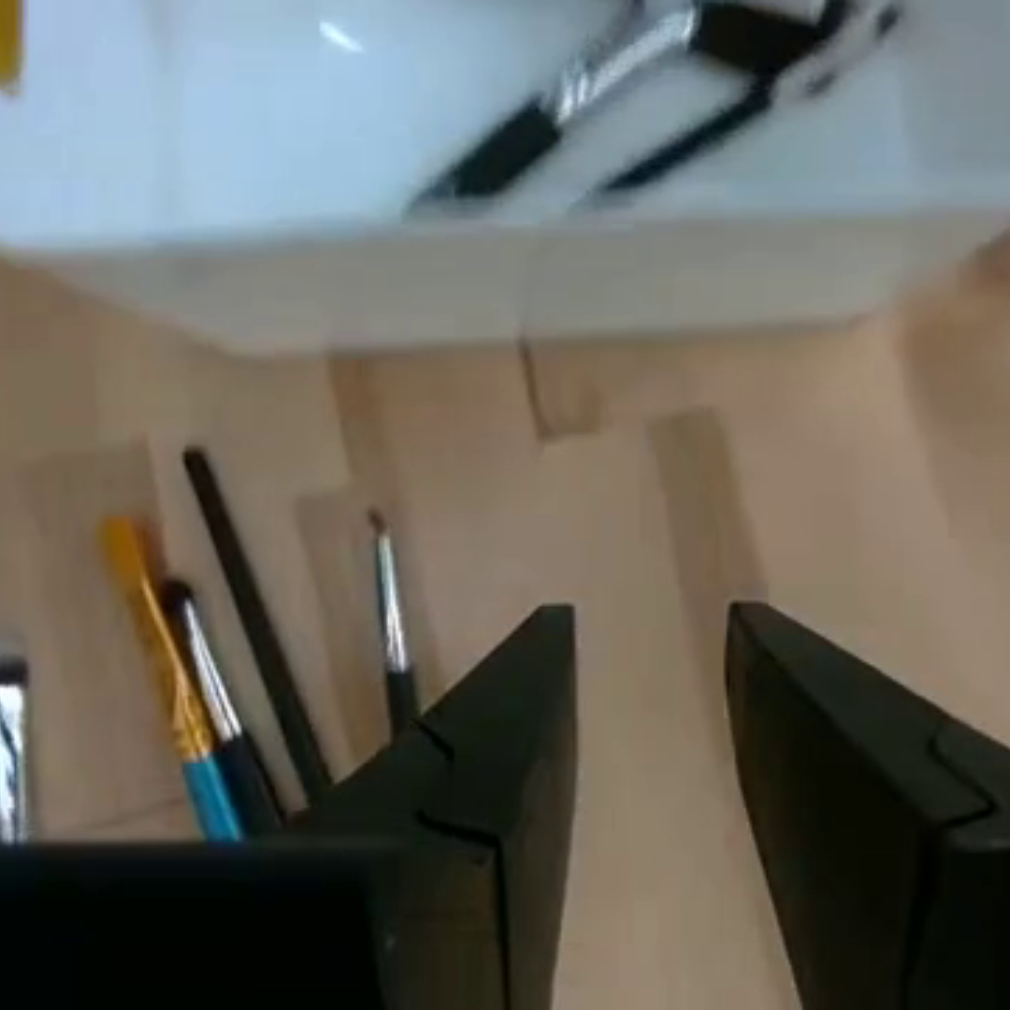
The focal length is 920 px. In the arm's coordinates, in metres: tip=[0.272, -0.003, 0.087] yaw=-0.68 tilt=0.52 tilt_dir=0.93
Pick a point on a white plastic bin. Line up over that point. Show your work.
White plastic bin: at (200, 164)
Where the gripper would land: (641, 658)
Offset right in the image ≈ -0.102 m
Offset up in the image ≈ 0.113 m
Image right, in the arm's axes = (cos(yaw), sin(yaw)) = (cos(-0.68), sin(-0.68)) = (0.778, -0.629)
Image up, in the arm's axes = (-sin(yaw), cos(yaw)) = (0.629, 0.778)
Move = offset right × image right + offset up × image up = -0.102 × (0.778, -0.629) + 0.113 × (0.629, 0.778) = (-0.008, 0.152) m
New position = tip + move = (0.272, -0.003) + (-0.008, 0.152) = (0.264, 0.149) m
Length of the move = √((-0.008)² + 0.152²) = 0.152 m
Lined up before moving (within 0.02 m)? 0.152 ≥ 0.02, so no
